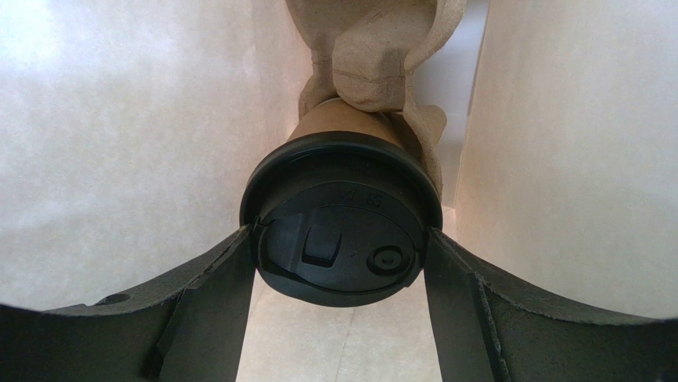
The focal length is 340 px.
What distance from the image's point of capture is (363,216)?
0.132 metres

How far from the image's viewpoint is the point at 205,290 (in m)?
0.090

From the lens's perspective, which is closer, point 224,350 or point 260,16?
point 224,350

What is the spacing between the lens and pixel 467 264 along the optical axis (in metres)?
0.102

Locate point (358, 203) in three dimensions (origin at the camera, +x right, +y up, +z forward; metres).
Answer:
(0.006, -0.004, 0.130)

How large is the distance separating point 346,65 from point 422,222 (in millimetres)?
97

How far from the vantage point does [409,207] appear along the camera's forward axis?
131 millimetres

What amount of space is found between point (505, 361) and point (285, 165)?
0.329 feet

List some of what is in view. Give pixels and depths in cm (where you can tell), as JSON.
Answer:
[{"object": "pulp carrier", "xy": [373, 55], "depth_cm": 18.1}, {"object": "takeout coffee", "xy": [342, 199], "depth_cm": 12.9}, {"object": "white paper bag", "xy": [119, 144]}]

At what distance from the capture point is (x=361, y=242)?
137 mm

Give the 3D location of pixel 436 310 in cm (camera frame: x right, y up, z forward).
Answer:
(3.4, -4.3, 12.6)

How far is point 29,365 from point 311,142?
0.105m

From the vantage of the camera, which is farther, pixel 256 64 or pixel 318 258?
pixel 256 64

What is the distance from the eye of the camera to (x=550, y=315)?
0.063 meters

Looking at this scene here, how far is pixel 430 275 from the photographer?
0.451 ft

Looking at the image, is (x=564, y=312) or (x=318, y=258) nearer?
(x=564, y=312)

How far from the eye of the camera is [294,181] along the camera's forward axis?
5.21 inches

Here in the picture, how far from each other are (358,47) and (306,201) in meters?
0.096
